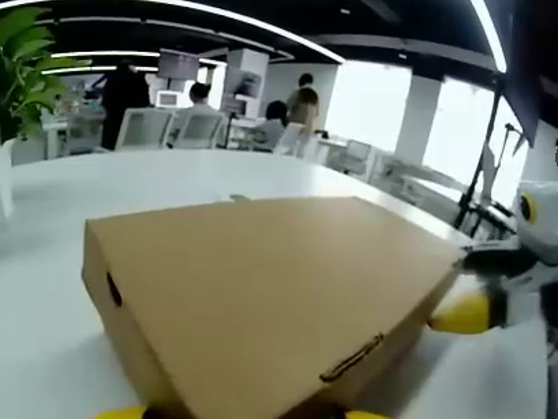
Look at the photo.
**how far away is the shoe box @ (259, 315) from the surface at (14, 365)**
19.0 centimetres

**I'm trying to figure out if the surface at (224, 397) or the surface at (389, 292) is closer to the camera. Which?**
The surface at (224, 397)

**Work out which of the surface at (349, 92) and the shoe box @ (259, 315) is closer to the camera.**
The shoe box @ (259, 315)

